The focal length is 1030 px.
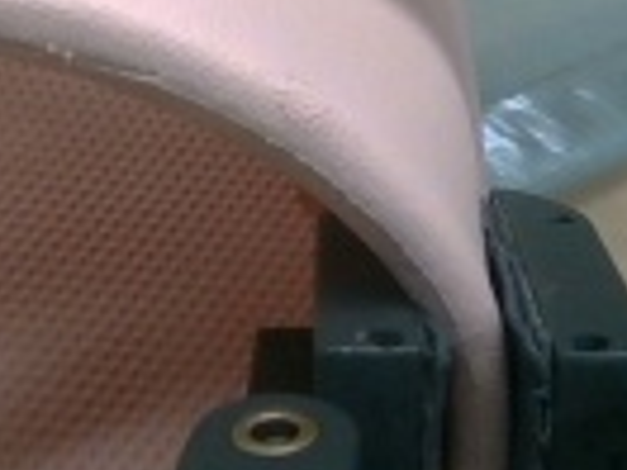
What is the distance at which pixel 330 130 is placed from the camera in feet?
0.279

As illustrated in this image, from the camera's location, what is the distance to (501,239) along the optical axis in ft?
0.339

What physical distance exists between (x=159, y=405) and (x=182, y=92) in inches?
3.23

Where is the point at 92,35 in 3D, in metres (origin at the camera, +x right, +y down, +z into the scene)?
(-0.016, -0.015, 0.079)

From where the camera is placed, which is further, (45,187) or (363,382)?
(45,187)

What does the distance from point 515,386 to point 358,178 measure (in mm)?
22

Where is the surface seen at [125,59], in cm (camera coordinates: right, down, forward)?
(-1.4, -1.3, 8.0)

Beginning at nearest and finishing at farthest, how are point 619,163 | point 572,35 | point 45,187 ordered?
point 45,187
point 619,163
point 572,35

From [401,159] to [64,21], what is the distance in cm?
3.0

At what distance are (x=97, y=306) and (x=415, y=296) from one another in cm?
7.9

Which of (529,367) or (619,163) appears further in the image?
(619,163)

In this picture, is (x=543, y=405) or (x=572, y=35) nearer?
(x=543, y=405)

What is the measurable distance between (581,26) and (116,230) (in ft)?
0.432

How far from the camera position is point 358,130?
0.087m

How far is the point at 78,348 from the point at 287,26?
0.264 ft

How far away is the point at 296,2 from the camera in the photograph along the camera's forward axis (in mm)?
94

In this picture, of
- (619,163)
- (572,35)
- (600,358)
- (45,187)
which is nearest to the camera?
(600,358)

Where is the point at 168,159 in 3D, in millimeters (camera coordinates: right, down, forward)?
(-22, -12, 163)

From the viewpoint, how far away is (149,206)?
16.1 cm

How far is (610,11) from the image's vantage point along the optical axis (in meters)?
0.244

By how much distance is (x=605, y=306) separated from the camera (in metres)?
0.087

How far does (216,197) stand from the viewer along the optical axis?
6.38 inches

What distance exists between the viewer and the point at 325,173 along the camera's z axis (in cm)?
8.5
